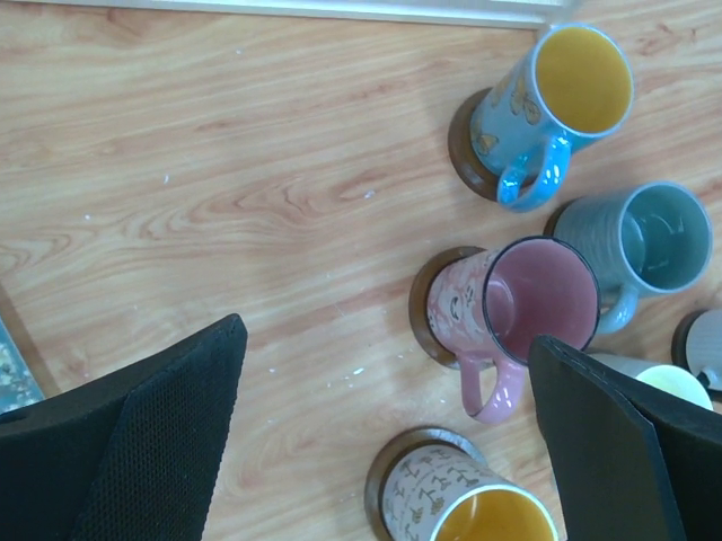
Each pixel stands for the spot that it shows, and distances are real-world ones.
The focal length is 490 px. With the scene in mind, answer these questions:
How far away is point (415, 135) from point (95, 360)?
0.320 metres

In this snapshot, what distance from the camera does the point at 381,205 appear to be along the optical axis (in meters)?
0.429

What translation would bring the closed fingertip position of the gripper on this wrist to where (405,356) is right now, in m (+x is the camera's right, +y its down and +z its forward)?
(0.031, 0.054, 0.268)

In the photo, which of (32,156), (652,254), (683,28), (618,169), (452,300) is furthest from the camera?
(683,28)

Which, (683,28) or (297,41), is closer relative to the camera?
(297,41)

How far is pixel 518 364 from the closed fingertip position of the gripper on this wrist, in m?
0.185

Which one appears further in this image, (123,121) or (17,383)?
(123,121)

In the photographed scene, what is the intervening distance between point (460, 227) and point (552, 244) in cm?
13.1

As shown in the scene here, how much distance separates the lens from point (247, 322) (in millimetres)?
396

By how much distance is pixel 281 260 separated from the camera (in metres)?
0.407

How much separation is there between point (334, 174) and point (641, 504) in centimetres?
37.3

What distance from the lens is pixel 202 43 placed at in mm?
415

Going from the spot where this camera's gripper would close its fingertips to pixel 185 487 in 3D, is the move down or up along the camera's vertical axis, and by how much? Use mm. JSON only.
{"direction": "down", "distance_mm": 28}

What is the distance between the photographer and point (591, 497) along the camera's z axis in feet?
0.324

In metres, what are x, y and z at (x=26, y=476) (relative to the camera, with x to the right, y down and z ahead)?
(-0.042, 0.026, 0.062)

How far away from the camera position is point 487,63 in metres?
0.465

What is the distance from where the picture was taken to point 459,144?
43.8cm

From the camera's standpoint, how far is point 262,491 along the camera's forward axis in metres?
0.383

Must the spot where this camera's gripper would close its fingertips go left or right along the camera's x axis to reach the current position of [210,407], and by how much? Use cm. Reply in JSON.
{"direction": "left", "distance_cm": 4.5}

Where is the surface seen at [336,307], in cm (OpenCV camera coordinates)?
(-2.0, 3.1, 41.1)

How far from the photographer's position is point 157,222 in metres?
0.392

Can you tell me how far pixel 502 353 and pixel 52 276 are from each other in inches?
13.02

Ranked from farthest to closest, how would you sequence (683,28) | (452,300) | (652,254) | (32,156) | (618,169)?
(683,28), (618,169), (652,254), (32,156), (452,300)

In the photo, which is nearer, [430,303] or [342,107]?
[430,303]

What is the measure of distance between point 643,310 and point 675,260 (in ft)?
0.282

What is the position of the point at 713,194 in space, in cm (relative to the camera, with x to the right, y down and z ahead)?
(38.1, -8.2, 50.0)

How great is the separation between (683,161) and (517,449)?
1.151 ft
